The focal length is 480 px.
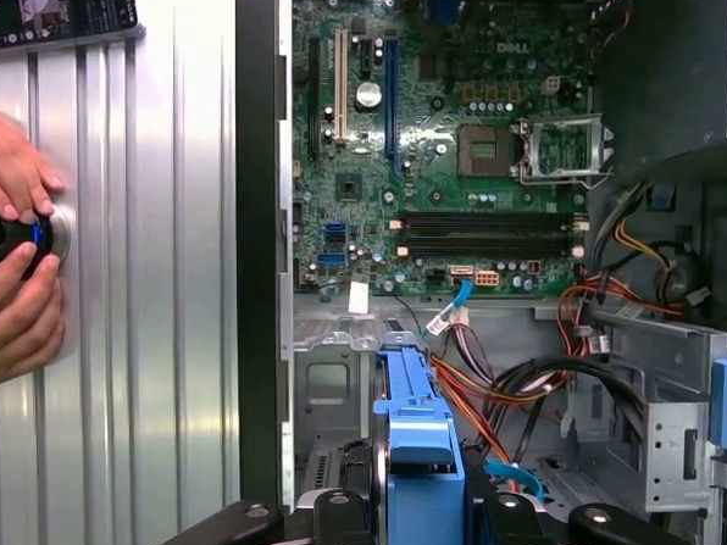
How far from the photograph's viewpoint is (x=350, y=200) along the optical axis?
1.300ft

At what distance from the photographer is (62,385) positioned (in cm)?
41.2

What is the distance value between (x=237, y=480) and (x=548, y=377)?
0.278m

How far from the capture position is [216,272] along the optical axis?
1.356 ft

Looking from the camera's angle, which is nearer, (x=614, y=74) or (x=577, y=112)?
(x=614, y=74)

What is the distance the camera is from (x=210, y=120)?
41.0 cm

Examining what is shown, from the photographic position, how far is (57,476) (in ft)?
1.355

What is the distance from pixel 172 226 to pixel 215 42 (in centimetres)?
15.8

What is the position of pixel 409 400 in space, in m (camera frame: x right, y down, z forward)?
(0.015, 0.042, 0.158)

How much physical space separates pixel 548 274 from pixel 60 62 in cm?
44.4

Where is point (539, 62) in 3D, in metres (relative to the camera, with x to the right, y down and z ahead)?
(0.145, -0.173, 0.396)

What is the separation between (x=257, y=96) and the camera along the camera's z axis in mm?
237

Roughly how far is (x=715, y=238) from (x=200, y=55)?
45.7 centimetres

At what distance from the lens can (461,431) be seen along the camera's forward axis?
41.6 cm

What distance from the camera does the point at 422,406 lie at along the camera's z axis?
0.147m

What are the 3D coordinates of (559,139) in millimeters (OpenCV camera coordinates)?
(163, -110, 399)

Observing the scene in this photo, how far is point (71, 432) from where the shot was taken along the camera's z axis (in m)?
0.413

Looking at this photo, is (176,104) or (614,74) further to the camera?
(176,104)

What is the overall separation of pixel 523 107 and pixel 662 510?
0.995 feet

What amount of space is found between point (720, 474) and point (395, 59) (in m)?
0.357
